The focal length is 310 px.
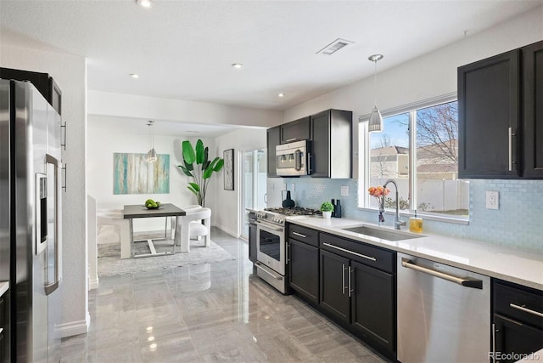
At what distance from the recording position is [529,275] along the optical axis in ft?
5.10

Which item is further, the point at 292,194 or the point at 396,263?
the point at 292,194

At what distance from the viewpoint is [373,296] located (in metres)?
2.42

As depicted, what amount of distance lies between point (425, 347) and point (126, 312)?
2764mm

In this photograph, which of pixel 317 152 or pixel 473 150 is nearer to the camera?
pixel 473 150

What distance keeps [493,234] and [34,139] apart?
9.63ft

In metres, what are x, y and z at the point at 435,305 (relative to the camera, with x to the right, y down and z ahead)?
(1.03, 0.78, 1.95)

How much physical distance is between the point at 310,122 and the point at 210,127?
312cm

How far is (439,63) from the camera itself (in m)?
2.65

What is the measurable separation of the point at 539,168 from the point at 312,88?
2599mm

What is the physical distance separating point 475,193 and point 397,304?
41.1 inches

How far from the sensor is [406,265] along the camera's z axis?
210 centimetres

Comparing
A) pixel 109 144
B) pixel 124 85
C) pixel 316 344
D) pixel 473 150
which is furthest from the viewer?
pixel 109 144

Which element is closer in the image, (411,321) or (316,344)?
(411,321)

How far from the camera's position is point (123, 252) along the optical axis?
5188mm

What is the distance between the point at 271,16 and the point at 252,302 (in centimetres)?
279

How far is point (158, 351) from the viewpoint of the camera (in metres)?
2.47

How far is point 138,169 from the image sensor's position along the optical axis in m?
7.45

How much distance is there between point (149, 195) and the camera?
7602 millimetres

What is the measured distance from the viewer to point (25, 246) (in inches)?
56.6

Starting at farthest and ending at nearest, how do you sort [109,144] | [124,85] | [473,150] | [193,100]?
[109,144] → [193,100] → [124,85] → [473,150]

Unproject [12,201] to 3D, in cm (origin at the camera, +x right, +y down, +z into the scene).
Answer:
(-118, 9, 141)

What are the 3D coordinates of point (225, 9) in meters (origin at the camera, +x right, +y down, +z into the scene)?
(-0.30, -1.12, 2.03)
